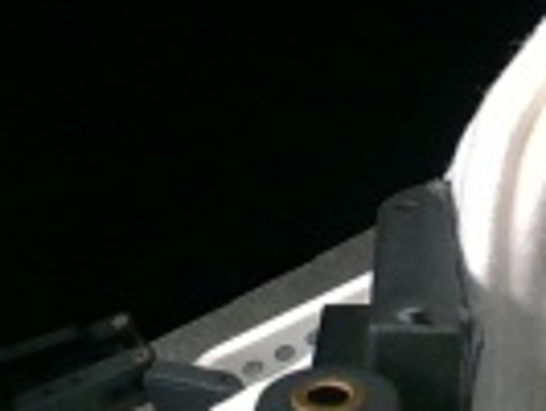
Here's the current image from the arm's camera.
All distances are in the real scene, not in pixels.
distance from the point at (244,166) to the point at (170,178) is roughly 3 in
By my estimate, the point at (203,187) is 38 in from the camera.
Along the camera's viewing axis, the point at (231,260) is 41 in out.
Comparing how far the point at (244,166) and the point at (71,396) are from the camera, the farther is the point at (244,166).
Relative to the camera, the point at (92,339) sits at a depth of 13 in.
Seen from the camera, the point at (133,248) lies at a depth of 40 in.
